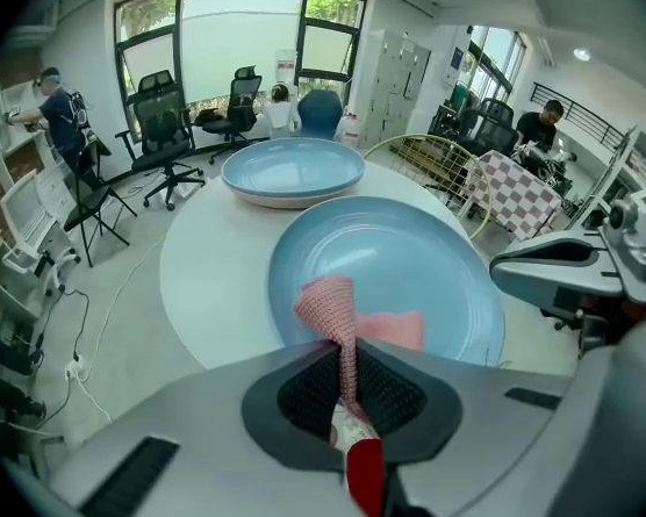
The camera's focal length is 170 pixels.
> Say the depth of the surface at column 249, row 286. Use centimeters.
The depth is 17.9 cm.
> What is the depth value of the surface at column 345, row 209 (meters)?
Looks like 0.224 m.
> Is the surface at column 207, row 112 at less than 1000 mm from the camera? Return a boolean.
False
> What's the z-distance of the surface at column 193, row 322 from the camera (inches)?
6.0 in.
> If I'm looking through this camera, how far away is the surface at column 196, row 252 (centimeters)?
It's 20.3 cm away.
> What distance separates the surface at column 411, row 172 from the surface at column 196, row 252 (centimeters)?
255.6 cm
